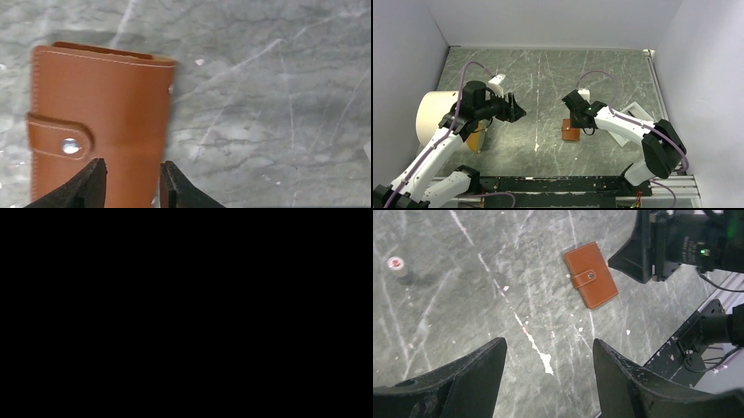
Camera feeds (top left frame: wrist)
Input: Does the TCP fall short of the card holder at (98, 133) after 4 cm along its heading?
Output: no
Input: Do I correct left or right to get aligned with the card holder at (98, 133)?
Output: left
